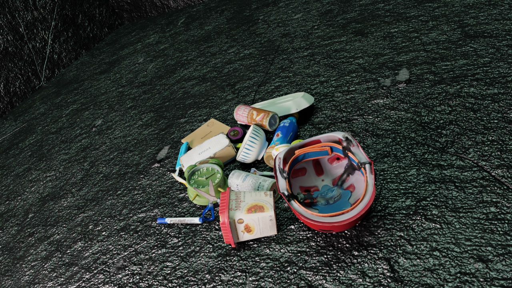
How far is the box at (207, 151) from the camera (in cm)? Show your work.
Edge pixels: (182, 168), (231, 143)
Actual size ≈ 17.2 cm
Size in the image = √((231 - 182)² + (168 - 143)²) = 55 px
Focal length ≈ 370 px
Distance from the camera = focal length × actual size / size in the image = 370 × 17.2 / 55 = 115.7 cm
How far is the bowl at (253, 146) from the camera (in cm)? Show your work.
Edge pixels: (259, 127), (241, 162)
Actual size ≈ 11.7 cm
Size in the image = √((259 - 241)² + (162 - 127)²) = 39 px
Distance from the camera = focal length × actual size / size in the image = 370 × 11.7 / 39 = 111.0 cm
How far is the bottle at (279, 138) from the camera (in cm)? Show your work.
Edge pixels: (297, 113), (267, 165)
Actual size ≈ 17.7 cm
Size in the image = √((297 - 267)² + (165 - 113)²) = 60 px
Distance from the camera = focal length × actual size / size in the image = 370 × 17.7 / 60 = 109.2 cm
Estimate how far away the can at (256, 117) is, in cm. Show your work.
Edge pixels: (234, 111), (279, 123)
Actual size ≈ 14.2 cm
Size in the image = √((279 - 234)² + (123 - 111)²) = 47 px
Distance from the camera = focal length × actual size / size in the image = 370 × 14.2 / 47 = 111.8 cm
